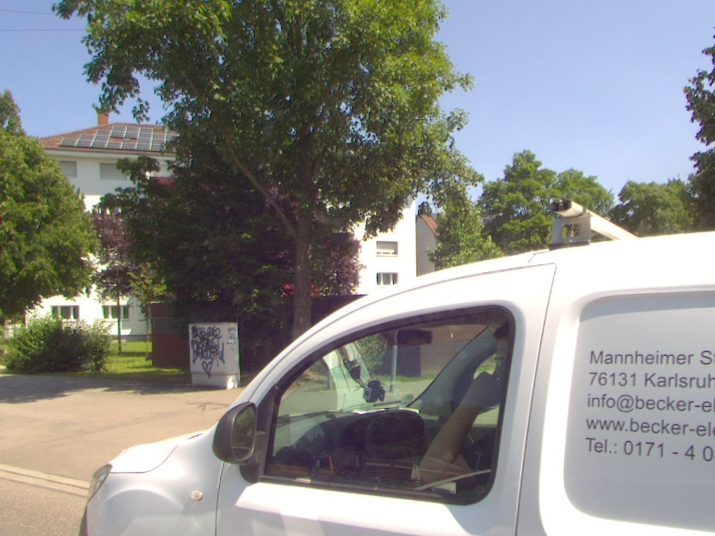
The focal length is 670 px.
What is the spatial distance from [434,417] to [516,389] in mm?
1584

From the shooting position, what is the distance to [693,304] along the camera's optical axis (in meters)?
1.60

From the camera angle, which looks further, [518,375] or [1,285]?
[1,285]

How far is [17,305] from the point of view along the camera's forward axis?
31179 mm

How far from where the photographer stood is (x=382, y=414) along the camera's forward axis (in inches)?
136

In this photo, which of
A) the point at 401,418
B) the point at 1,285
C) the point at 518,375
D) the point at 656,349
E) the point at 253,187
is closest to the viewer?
the point at 656,349

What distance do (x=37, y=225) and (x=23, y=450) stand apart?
24.8 metres

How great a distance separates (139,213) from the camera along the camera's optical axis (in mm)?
17403

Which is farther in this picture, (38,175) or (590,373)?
(38,175)

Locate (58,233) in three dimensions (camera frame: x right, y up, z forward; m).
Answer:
(-13.39, 1.44, 31.02)

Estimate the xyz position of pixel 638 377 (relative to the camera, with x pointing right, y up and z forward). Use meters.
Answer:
(0.67, -0.25, 1.54)

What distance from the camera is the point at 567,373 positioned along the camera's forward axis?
1.64 metres

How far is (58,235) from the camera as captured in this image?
100 feet

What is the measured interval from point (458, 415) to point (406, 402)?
31 centimetres

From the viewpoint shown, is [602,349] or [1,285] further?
[1,285]

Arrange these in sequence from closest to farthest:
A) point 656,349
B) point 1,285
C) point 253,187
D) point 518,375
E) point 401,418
point 656,349, point 518,375, point 401,418, point 253,187, point 1,285

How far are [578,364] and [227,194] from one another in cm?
1493

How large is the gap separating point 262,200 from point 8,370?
10.0 meters

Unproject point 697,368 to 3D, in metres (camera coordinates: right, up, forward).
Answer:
(0.80, -0.23, 1.51)

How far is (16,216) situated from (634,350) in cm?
3181

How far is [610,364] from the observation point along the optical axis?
63.3 inches

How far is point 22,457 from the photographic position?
794 centimetres

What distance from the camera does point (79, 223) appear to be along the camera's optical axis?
3281cm
